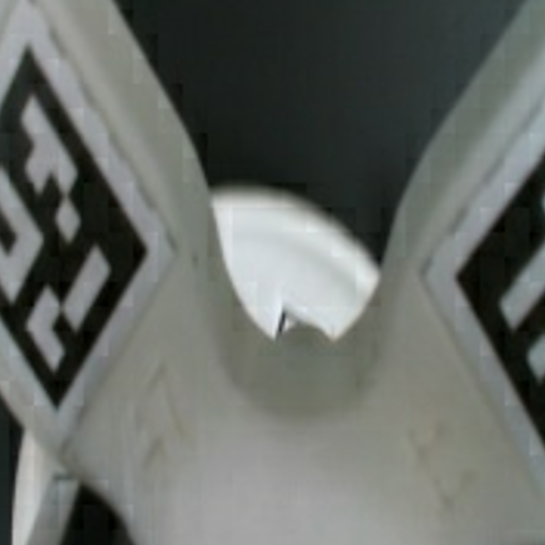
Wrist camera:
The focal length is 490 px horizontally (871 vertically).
What's the depth of the point at [320, 205] in this frame in metres? -> Approximately 0.214m.
What is the distance between the camera and the point at [348, 252] in metres? -> Approximately 0.209m.
what depth is the point at [335, 1] at
Report lengths in metres. -> Approximately 0.202m.
Am I right that the point at [280, 264] is closer to the camera than the point at [13, 388], or not? True or false? -> False.
Please verify whether the lens is less than 0.098m from the point at [66, 292]. True or false? -> True.
